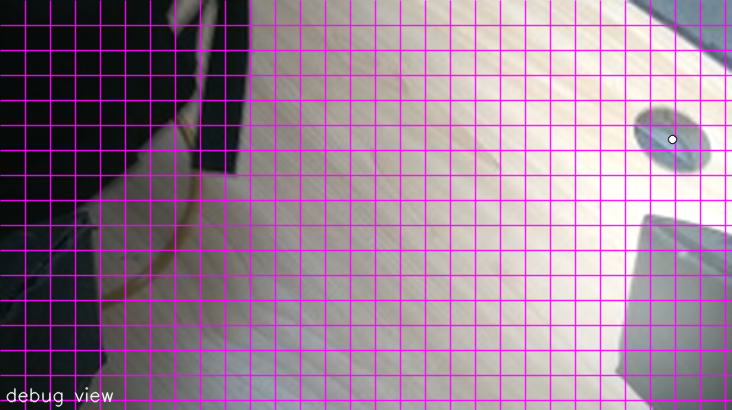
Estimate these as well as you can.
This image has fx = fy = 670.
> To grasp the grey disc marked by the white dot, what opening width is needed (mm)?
46 mm or so.
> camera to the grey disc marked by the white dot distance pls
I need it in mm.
Estimated at 414 mm.
